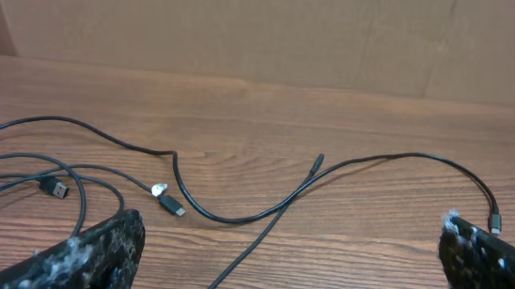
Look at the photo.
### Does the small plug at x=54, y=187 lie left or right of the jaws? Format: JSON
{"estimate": "left"}

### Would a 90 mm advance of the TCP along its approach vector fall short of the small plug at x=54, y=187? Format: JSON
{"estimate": true}

